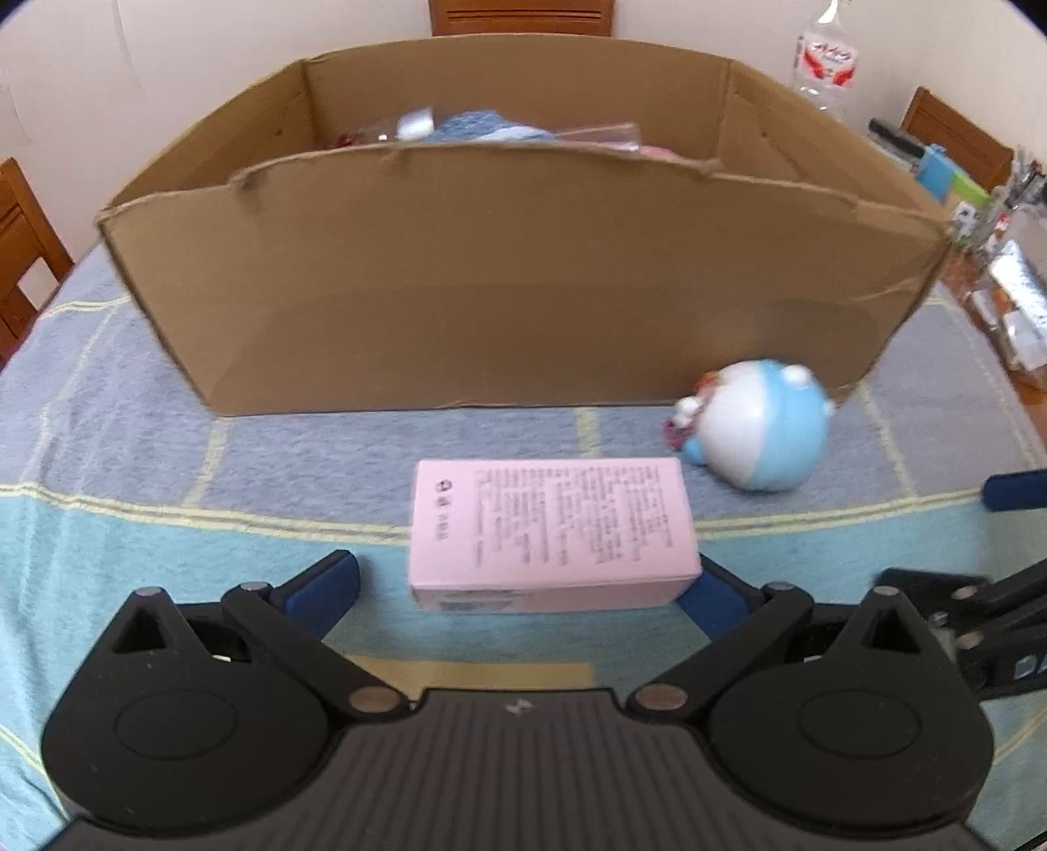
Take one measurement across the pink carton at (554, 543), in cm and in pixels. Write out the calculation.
Physical size: about 4.1 cm
Edge pixels: (553, 459), (555, 611)
Apparent size = sqrt((555 - 553)^2 + (611 - 459)^2) = 152 px
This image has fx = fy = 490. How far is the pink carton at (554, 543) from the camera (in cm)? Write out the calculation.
Depth = focal length * physical size / apparent size = 490 * 4.1 / 152 = 13.2 cm
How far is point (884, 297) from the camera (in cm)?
12.1
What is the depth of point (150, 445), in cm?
16.2
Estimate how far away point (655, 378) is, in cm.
15.6
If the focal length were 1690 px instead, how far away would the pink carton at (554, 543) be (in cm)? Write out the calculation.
Depth = focal length * physical size / apparent size = 1690 * 4.1 / 152 = 45.6 cm
